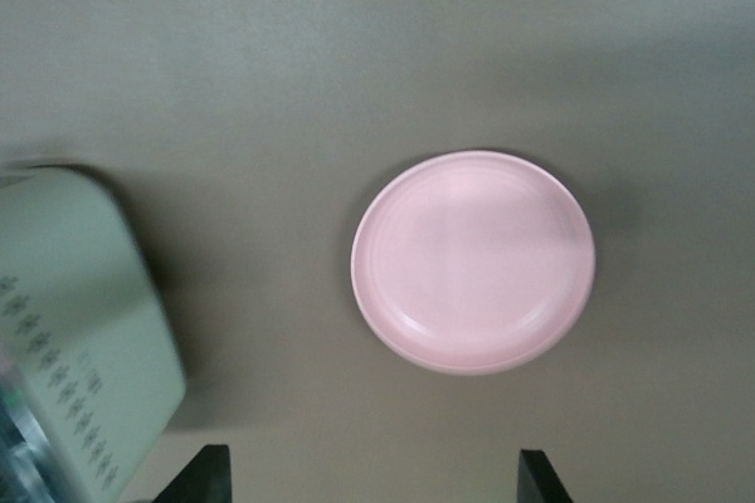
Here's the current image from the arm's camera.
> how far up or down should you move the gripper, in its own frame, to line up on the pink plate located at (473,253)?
Up 72mm.
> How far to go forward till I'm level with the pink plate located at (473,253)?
258mm.
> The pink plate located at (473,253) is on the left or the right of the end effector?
Right.
